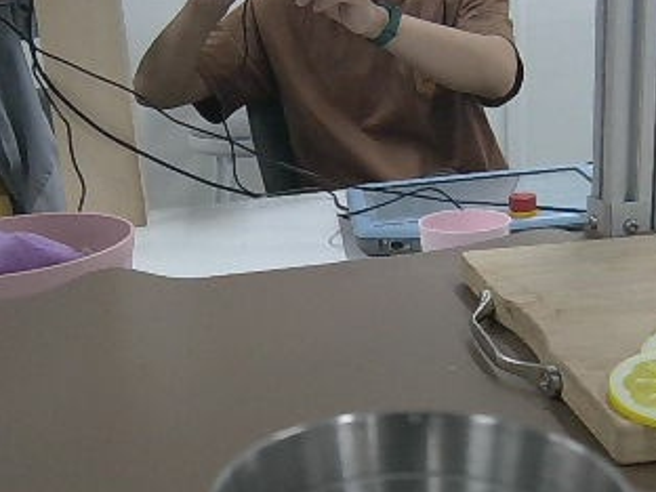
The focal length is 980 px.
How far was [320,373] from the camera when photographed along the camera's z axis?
0.459m

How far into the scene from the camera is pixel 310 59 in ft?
5.149

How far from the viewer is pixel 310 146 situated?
1611 mm

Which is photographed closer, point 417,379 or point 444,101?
point 417,379

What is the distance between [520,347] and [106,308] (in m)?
0.247

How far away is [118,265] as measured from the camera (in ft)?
2.468

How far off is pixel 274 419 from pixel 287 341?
0.091m

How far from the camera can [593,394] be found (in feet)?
1.230

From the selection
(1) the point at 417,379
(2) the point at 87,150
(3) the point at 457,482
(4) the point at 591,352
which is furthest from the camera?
(2) the point at 87,150

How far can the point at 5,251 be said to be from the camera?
73.6 centimetres

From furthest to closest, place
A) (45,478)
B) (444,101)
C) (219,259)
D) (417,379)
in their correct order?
1. (444,101)
2. (219,259)
3. (417,379)
4. (45,478)

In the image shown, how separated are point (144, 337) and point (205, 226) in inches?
25.87

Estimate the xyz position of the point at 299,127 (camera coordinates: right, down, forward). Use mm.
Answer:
(-46, -193, 1606)

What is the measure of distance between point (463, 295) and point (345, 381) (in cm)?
13.2

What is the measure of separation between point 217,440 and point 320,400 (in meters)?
0.054

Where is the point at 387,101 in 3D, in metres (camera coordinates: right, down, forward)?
(0.096, -0.229, 1.573)

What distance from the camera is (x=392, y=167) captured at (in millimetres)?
1583

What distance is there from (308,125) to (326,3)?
364mm

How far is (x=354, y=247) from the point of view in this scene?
1045mm

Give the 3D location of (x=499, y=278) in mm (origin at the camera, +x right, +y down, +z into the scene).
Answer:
(92, 18, 522)

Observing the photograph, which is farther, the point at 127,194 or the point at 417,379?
the point at 127,194

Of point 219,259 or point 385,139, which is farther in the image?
point 385,139

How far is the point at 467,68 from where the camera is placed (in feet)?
4.611
